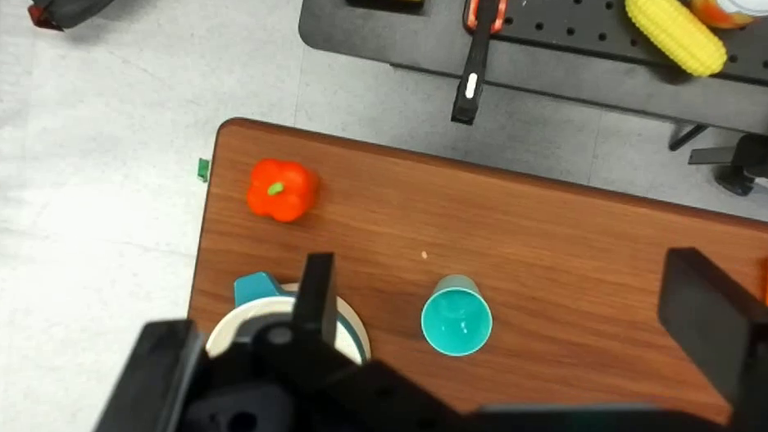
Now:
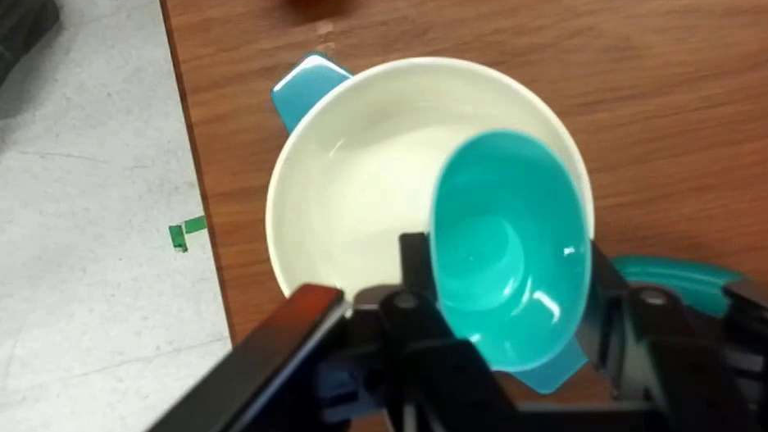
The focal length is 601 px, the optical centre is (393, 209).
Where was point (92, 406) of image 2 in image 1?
[94, 264]
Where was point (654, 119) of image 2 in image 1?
[440, 355]
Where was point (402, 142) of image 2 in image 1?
hidden
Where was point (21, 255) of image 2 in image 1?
[81, 130]
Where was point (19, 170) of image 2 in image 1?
[102, 64]
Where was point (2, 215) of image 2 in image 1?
[77, 93]
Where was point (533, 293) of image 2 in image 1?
out of view
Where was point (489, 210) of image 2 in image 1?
hidden
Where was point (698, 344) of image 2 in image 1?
on the gripper
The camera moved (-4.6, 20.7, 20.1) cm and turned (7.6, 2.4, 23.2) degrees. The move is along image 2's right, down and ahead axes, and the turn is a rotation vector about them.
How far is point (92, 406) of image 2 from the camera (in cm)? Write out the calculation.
In image 1: (94, 264)
Lens distortion: small
With the camera's turn undone = (94, 264) rotated by (-7.6, -2.4, -23.2) degrees = (117, 472)
Disparity in y = 472 − 406 = 66 px
Pixels from centre = 472 − 209 = 263 px
Depth = (focal length × move down − pixels from centre × move ahead) / disparity = (601 × 20.7 − 263 × 20.1) / 66 = (12440.7 − 5286.3) / 66 = 7154.4 / 66 = 108.4 cm
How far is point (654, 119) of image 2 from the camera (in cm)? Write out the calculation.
In image 1: (440, 355)
Lens distortion: small
With the camera's turn undone = (440, 355) rotated by (-7.6, -2.4, -23.2) degrees = (489, 413)
Disparity in y = 413 − 119 = 294 px
Pixels from centre = 413 − 209 = 204 px
Depth = (focal length × move down − pixels from centre × move ahead) / disparity = (601 × 20.7 − 204 × 20.1) / 294 = (12440.7 − 4100.4) / 294 = 8340.3 / 294 = 28.4 cm
